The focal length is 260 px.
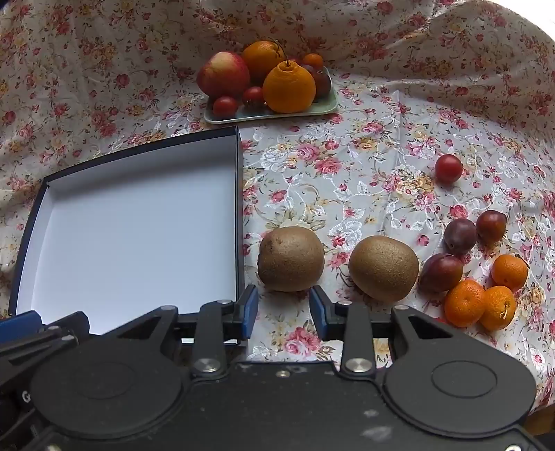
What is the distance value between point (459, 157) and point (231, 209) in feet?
0.942

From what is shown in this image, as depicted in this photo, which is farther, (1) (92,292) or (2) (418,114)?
(2) (418,114)

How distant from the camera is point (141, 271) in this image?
22.4 centimetres

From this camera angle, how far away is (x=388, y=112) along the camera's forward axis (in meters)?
0.303

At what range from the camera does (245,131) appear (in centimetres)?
30.8

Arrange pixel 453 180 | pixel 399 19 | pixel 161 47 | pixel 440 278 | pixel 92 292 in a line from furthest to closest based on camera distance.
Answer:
pixel 161 47
pixel 399 19
pixel 453 180
pixel 92 292
pixel 440 278

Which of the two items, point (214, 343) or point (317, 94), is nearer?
point (214, 343)

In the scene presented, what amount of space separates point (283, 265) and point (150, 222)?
0.159 m

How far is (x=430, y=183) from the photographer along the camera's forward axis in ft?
0.832

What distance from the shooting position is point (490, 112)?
0.312m

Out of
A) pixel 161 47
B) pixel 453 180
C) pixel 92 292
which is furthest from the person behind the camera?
pixel 161 47

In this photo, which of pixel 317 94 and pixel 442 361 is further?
pixel 317 94

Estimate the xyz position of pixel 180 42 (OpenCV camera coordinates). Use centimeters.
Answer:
(-17.0, -30.1, 31.7)

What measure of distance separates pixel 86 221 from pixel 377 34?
484 millimetres

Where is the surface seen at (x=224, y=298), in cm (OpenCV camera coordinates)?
(-5.1, 6.1, 21.0)

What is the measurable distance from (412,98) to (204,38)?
342mm

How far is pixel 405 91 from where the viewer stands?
32.6 centimetres

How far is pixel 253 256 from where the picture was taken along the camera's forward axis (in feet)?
0.748

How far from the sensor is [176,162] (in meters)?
0.276

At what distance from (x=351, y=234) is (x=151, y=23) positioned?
43.1 centimetres

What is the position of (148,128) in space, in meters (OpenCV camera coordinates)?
(-0.212, -0.154, 0.342)

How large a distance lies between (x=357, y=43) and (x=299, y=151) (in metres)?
0.219

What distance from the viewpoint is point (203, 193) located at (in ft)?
0.850
